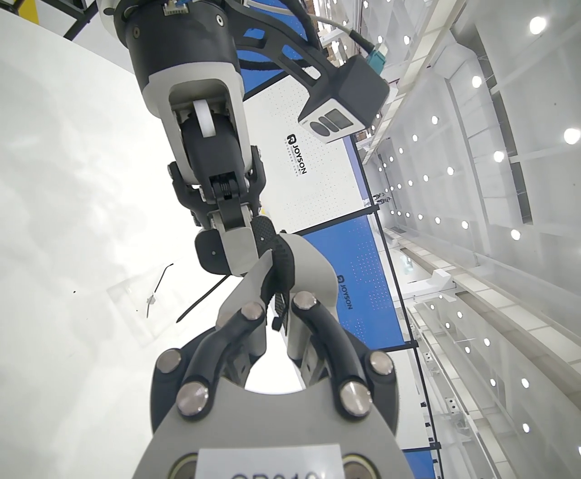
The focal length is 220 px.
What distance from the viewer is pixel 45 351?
0.631 ft

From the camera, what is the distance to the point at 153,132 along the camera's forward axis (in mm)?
409

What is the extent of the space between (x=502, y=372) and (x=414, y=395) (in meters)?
3.067

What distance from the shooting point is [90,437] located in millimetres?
199

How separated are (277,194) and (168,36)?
4.822 ft

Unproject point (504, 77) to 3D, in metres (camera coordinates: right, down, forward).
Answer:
(2.632, -1.830, 2.476)

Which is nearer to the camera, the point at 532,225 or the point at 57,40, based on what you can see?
the point at 57,40

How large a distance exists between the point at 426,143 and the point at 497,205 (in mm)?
1624

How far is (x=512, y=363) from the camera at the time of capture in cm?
333.5

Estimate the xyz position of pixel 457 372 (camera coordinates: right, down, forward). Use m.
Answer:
(3.650, 3.069, 4.538)

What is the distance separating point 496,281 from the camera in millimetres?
3434

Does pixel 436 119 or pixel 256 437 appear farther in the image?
pixel 436 119

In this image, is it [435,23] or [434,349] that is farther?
[434,349]

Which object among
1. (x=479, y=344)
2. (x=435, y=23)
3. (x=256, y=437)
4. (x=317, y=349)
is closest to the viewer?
(x=256, y=437)

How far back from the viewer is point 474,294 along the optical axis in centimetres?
346.3

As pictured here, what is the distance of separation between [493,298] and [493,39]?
136.68 inches

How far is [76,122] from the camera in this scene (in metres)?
0.278

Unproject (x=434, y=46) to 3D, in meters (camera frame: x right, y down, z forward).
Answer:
(2.006, -2.470, 2.875)

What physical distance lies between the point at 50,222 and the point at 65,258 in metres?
0.041

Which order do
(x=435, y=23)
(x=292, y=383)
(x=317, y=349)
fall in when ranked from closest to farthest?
(x=317, y=349), (x=292, y=383), (x=435, y=23)

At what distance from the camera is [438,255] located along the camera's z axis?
15.267 ft

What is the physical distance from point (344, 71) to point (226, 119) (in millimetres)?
81

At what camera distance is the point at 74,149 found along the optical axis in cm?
26.9
